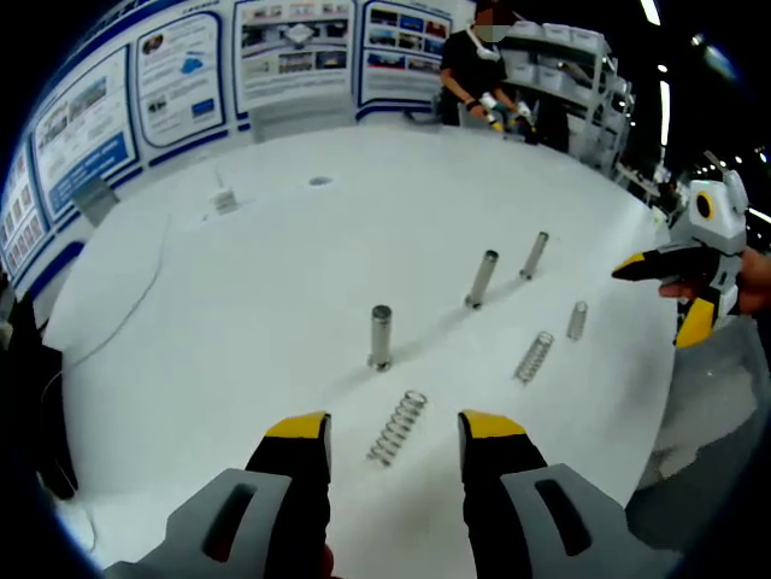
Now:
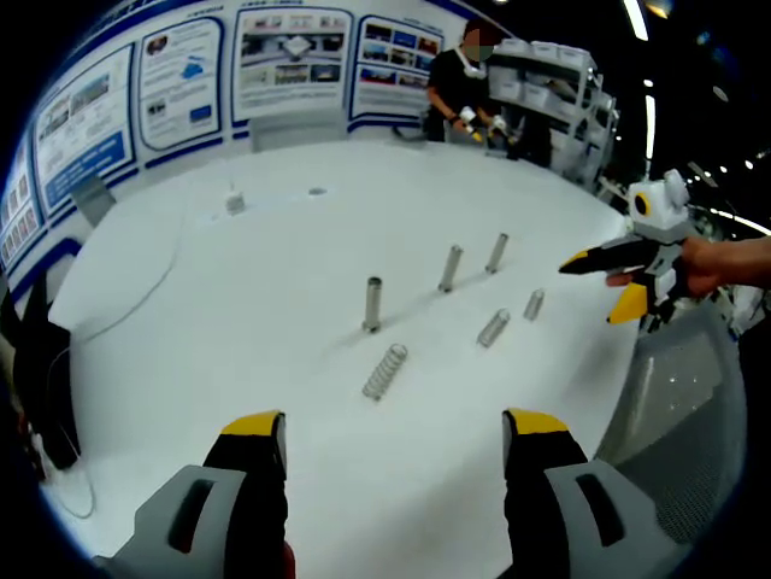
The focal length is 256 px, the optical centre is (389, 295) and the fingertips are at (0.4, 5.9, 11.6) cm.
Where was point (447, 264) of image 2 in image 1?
[478, 274]
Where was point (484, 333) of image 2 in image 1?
[524, 365]
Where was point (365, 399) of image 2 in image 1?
[373, 463]
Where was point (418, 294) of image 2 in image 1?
[440, 314]
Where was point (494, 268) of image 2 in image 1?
[530, 273]
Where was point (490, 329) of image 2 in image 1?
[531, 359]
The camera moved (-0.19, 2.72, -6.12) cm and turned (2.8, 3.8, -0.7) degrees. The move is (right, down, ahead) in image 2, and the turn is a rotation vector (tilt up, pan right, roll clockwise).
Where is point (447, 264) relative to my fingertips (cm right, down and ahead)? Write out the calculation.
Same point in image 1: (478, 274)
Lens distortion: small
Corrected for the turn = (478, 274) rotated by (-2.8, -3.8, 0.7) degrees = (459, 288)
Parallax in y = 288 - 264 = 24 px
Pixels from centre = 288 - 295 = -7 px
Depth = (focal length · move down - pixels from centre · move ahead) / parallax = (256 · 2.72 - (-7) · (-6.12)) / 24 = (696.32 - 42.84) / 24 = 653.48 / 24 = 27.2 cm
Right of the camera = (x - centre x) · depth / focal length = (447 - 389) · 27.2 / 256 = 6.2 cm
Down from the camera = (y - centre y) · depth / focal length = (264 - 295) · 27.2 / 256 = -3.3 cm
From the fingertips = (right, down, depth) - fingertips = (6.2, -3.3, 27.2) - (0.4, 5.9, 11.6) = (5.8, -9.2, 15.6) cm
Between the fingers? no
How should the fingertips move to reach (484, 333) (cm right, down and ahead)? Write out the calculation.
Same point in image 1: (524, 365)
Lens distortion: too large to triangulate
Depth by eye ≈ 24.0 cm
Right of the camera ≈ 9.5 cm
Down from the camera ≈ 3.8 cm
From the fingertips = (right, down, depth) - fingertips = (9.5, 3.8, 24.0) - (0.4, 5.9, 11.6) = (9.1, -2.1, 12.4) cm
Between the fingers? no
